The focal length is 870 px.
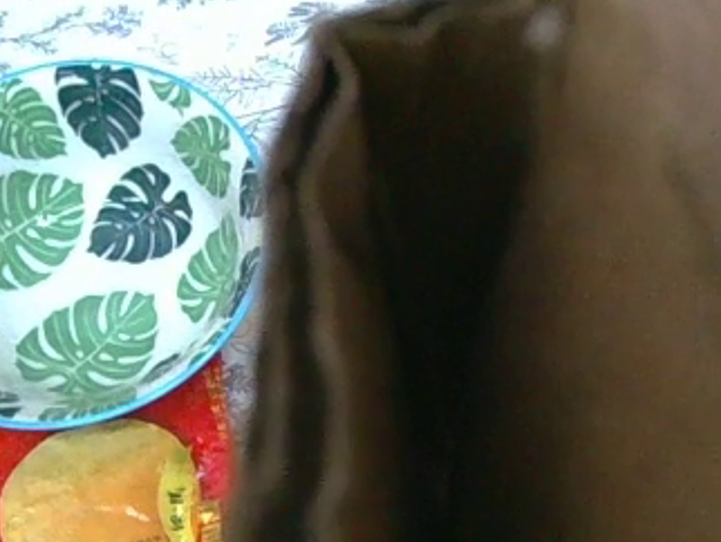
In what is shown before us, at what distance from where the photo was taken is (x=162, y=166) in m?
0.316

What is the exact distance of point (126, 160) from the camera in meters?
0.319

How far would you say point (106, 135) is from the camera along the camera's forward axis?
1.024ft

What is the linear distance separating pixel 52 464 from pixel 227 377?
0.062m

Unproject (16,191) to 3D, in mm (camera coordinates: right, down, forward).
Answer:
(-118, -28, 314)

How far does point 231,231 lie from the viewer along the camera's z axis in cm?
29.9

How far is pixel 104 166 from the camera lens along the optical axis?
32.1 cm

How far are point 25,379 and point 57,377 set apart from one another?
10 mm

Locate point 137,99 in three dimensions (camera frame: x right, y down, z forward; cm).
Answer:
(-7.4, -5.7, 29.9)

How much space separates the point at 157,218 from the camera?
321 millimetres

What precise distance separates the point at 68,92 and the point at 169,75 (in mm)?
35

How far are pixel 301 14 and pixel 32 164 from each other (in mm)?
126

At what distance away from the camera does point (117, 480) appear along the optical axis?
0.900 feet

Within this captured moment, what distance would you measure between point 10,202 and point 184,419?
3.93 inches

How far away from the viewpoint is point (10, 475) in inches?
10.76

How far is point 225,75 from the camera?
1.178ft

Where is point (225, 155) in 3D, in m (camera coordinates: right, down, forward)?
(-0.044, -0.038, 0.290)
